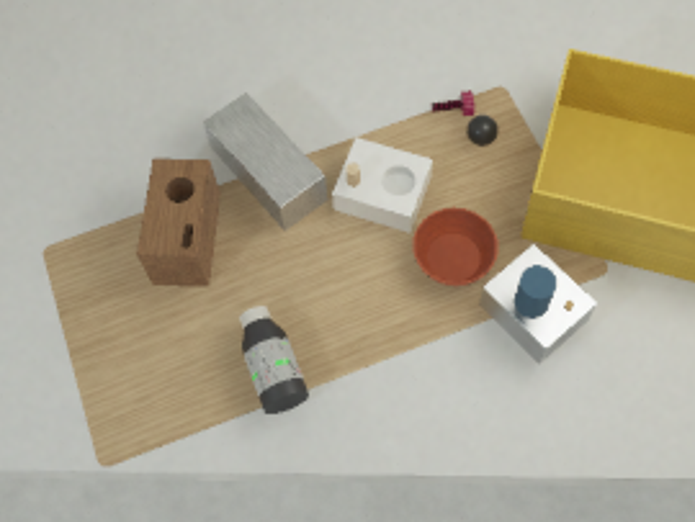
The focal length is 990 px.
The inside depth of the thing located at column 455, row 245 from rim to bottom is 30 mm.
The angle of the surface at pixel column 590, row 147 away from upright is 90 degrees.
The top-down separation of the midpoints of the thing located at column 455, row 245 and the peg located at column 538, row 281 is 99 mm.
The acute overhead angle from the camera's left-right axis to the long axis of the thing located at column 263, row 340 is 69 degrees.
